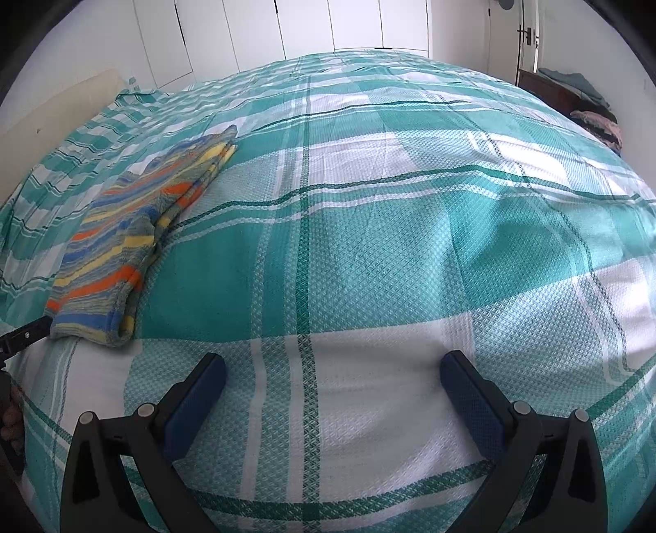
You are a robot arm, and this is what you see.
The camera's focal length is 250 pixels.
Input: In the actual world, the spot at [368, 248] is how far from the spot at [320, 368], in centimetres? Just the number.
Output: 6.2
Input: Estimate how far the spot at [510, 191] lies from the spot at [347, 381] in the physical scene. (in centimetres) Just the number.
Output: 16.1
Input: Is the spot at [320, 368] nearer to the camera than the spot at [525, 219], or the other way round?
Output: spot at [320, 368]
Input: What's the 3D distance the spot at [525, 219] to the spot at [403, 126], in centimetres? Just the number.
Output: 15.0
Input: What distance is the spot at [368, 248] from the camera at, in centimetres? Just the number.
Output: 12.2
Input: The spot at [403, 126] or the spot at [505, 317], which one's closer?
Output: spot at [505, 317]
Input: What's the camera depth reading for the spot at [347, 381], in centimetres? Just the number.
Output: 8.7
